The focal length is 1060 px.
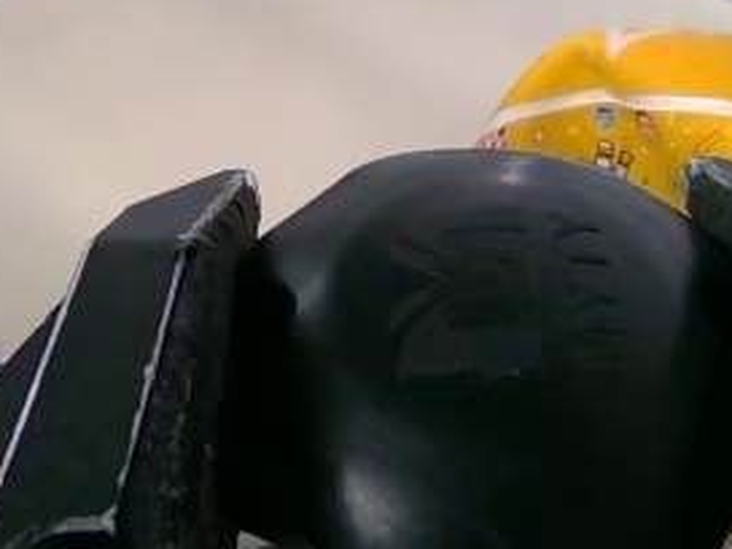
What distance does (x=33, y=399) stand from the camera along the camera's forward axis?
65 mm

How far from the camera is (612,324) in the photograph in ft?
0.253

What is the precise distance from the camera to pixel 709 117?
317 mm

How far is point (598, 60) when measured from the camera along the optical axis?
351 millimetres

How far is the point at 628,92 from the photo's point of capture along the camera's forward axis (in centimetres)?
34.0

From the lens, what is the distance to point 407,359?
0.251ft

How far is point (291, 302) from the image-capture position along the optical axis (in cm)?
8.3

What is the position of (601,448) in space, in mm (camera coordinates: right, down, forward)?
(16, 12, 73)

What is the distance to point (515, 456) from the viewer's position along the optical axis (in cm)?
7.3

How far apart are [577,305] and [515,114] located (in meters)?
0.308

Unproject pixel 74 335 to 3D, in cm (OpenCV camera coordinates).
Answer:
(-1.9, 0.4, 6.8)

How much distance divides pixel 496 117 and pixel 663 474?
0.322 metres

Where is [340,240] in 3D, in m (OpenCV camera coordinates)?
(-0.002, -0.003, 0.085)

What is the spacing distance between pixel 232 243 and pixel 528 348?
0.088ft

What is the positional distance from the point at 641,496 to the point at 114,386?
0.035m

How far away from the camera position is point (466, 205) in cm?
8.5

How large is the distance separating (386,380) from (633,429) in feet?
0.057
